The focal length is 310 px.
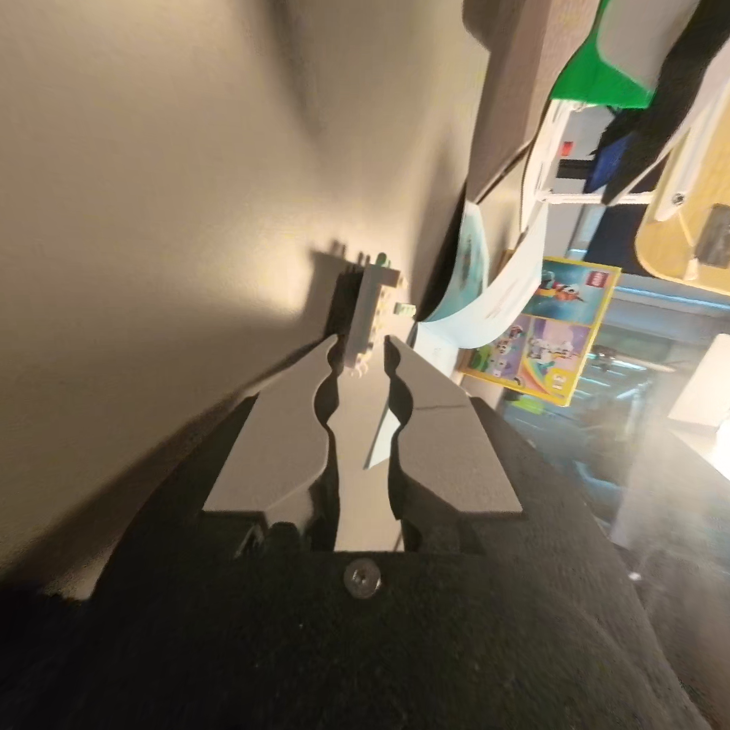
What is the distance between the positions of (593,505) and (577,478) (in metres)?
0.462

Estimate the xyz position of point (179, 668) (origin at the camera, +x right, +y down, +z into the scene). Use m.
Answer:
(-0.025, 0.041, 0.041)

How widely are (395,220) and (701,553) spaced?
16.007 ft

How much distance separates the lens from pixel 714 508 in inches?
124.37

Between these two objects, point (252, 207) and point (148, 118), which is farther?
point (252, 207)

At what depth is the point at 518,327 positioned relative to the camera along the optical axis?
17.00 inches

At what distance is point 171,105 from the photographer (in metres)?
0.068

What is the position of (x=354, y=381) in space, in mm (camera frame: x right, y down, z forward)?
(-6, 10, 186)

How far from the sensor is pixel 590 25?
0.275 ft

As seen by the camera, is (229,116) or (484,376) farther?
(484,376)

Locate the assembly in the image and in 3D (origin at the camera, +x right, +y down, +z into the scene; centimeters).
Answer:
(365, 312), at (0.0, -2.4, 13.9)

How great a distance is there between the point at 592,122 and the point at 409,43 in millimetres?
3324

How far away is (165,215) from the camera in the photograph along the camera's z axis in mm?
74

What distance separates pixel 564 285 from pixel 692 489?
497.1 cm

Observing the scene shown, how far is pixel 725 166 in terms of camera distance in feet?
1.175

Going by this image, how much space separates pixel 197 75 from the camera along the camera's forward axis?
2.76 inches

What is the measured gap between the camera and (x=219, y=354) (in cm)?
10.0

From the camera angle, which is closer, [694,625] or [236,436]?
[236,436]
